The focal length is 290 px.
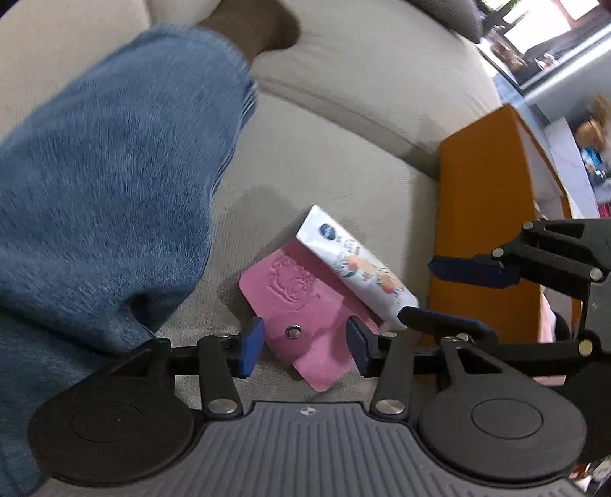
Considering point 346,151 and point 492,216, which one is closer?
point 492,216

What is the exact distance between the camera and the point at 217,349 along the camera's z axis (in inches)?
3.56

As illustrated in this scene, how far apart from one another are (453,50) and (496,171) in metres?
0.482

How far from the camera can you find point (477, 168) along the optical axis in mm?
234

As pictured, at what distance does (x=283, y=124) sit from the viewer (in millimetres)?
234

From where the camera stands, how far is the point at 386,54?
12.90 inches

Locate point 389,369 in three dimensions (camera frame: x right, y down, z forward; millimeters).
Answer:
(24, 33, 78)

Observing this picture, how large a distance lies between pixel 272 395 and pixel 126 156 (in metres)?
0.171

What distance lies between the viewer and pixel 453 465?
3.8 cm

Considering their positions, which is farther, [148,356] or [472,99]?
[472,99]

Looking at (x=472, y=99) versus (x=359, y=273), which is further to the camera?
(x=472, y=99)

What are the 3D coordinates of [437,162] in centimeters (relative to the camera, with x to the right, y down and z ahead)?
(15.4, -11.4, 30.0)

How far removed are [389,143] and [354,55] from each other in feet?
0.478

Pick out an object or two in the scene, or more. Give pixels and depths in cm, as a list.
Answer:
- white hand-cream tube (355, 268): 19.8 cm
- beige sofa seat (344, 161): 24.9 cm
- pink snap pouch (302, 306): 18.4 cm
- orange box (485, 210): 21.1 cm

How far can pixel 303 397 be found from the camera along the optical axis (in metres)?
0.189

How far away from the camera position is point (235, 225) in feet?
0.652

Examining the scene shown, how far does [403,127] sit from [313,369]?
27.3 cm

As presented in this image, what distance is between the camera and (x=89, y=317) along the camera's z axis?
0.292ft
